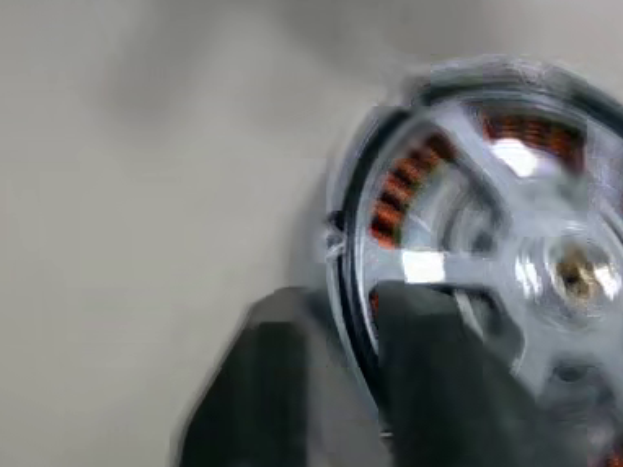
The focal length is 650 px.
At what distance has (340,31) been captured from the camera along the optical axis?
15.5 centimetres

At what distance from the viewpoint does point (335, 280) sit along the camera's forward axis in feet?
0.351

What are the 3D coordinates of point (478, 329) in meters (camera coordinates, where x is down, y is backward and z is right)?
(0.016, -0.109, 0.028)

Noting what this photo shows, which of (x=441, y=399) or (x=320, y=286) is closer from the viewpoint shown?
(x=441, y=399)

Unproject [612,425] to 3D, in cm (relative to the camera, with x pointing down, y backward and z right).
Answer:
(3.3, -11.5, 5.2)

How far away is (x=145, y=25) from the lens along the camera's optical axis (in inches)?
5.52

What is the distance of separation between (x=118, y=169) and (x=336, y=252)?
51 mm

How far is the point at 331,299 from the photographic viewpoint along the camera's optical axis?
107mm

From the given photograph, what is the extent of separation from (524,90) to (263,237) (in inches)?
2.34

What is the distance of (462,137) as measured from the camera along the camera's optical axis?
0.405 ft

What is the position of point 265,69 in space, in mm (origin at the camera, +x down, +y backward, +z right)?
(-37, -146, -11)

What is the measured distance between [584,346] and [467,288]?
2.3 cm

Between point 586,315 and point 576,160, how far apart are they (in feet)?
0.107

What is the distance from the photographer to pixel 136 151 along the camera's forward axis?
13.1 centimetres

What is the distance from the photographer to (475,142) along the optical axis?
124 mm

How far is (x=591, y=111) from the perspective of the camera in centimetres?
13.3

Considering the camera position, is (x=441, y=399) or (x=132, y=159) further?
(x=132, y=159)

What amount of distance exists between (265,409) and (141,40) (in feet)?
0.322

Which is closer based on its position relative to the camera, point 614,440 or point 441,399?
point 441,399

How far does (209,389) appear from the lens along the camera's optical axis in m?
0.075

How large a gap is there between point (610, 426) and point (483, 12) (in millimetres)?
105
